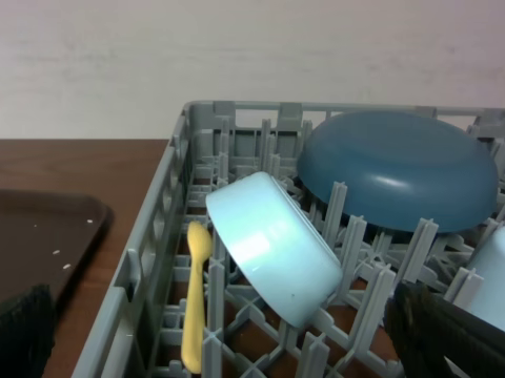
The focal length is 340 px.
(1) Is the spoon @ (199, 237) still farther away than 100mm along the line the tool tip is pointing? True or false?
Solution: True.
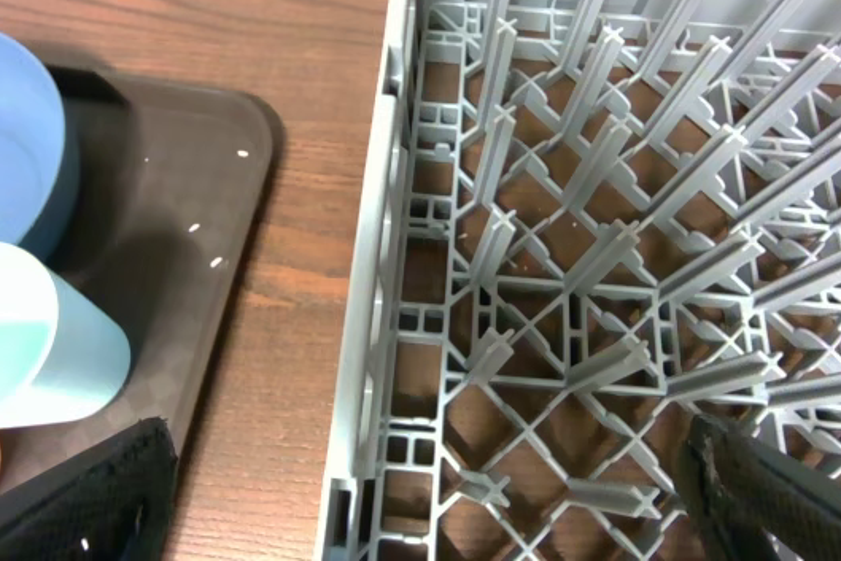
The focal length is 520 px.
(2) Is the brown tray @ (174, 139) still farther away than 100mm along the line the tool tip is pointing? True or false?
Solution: True.
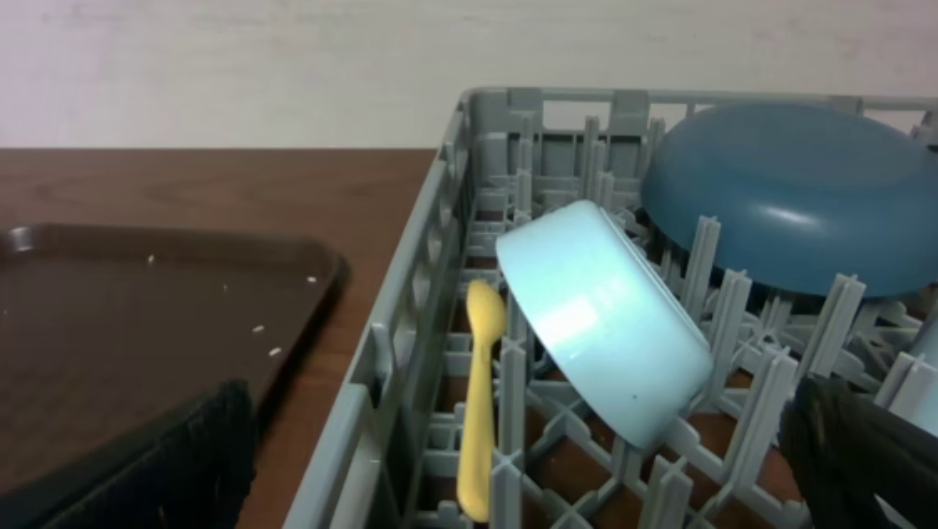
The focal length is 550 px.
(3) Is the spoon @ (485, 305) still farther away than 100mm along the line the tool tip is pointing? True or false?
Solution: True.
